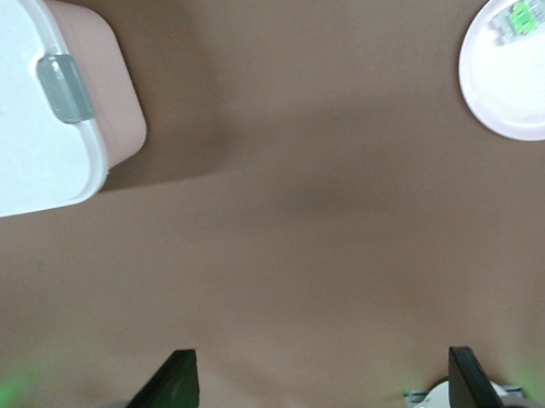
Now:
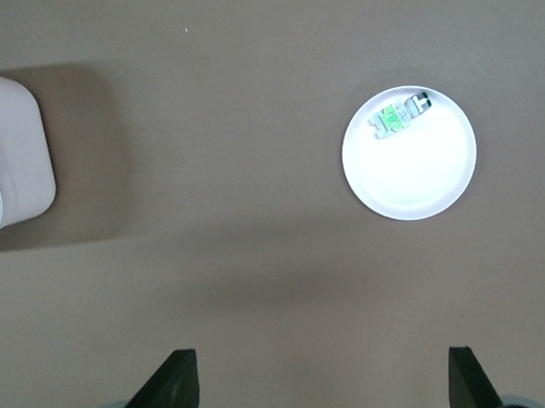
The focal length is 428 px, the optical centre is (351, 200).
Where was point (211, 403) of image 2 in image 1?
[321, 327]
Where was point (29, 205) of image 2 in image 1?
[125, 145]
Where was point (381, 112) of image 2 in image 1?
[509, 11]
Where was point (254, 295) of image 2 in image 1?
[360, 225]
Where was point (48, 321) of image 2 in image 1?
[159, 255]
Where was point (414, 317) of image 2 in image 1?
[533, 244]
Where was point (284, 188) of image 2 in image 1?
[390, 110]
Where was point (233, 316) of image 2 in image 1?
[339, 247]
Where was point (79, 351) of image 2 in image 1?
[191, 282]
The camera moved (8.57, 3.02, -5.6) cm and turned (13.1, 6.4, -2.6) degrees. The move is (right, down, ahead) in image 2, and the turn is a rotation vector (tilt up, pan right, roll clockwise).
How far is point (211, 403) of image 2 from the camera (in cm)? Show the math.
Same point in image 1: (321, 327)
Lens distortion: small
Without the rotation = (321, 327) rotated by (-13.1, -6.4, 2.6) degrees = (258, 444)
Disparity in x = 258 − 211 = 47 px
Pixels from centre = 258 − 351 = -93 px
Depth = (focal length × move right − pixels from centre × move ahead) ÷ disparity = (428 × 8.57 − (-93) × (-5.6)) ÷ 47 = (3667.96 − 520.8) ÷ 47 = 3147.16 ÷ 47 = 67.0 cm
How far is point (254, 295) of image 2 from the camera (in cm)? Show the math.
Same point in image 1: (360, 225)
Lens distortion: small
Without the rotation = (360, 225) rotated by (-13.1, -6.4, 2.6) degrees = (308, 326)
Disparity in x = 308 − 254 = 54 px
Pixels from centre = 308 − 351 = -43 px
Depth = (focal length × move right − pixels from centre × move ahead) ÷ disparity = (428 × 8.57 − (-43) × (-5.6)) ÷ 54 = (3667.96 − 240.8) ÷ 54 = 3427.16 ÷ 54 = 63.5 cm
